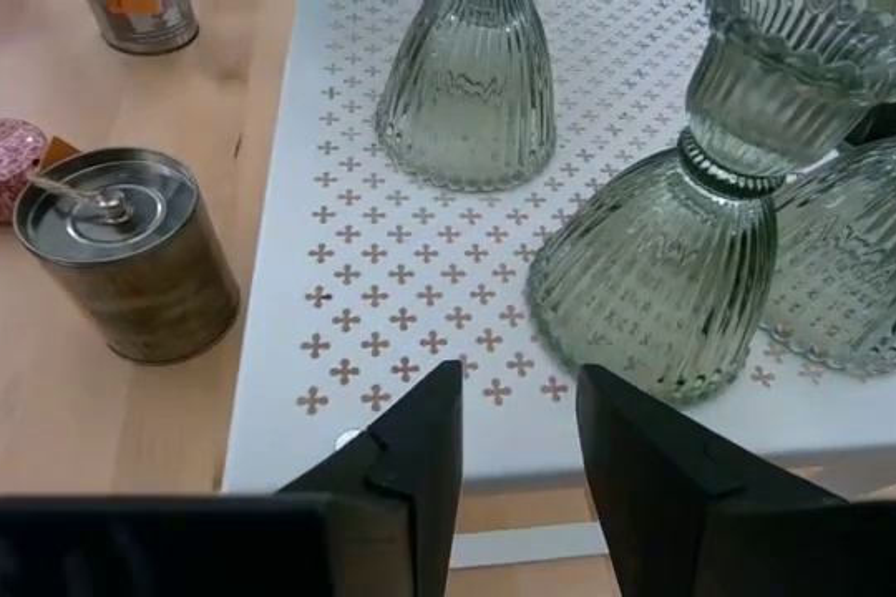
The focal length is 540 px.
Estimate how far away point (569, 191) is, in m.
0.193
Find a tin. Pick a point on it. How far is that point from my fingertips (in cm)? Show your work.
Where the fingertips would meet: pixel (529, 390), depth ~ 10.9 cm
Tin: pixel (136, 262), depth ~ 23.6 cm
Forward = object depth - fingertip depth = 23.6 - 10.9 = 12.7 cm
Right of the fingertips ~ -16.1 cm
Down from the fingertips ~ -3.4 cm
Total distance = sqrt(forward**2 + right**2 + down**2) = sqrt(12.7**2 + (-16.1)**2 + (-3.4)**2) = 20.8 cm
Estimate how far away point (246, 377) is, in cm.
13.9
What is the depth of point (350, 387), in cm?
14.0
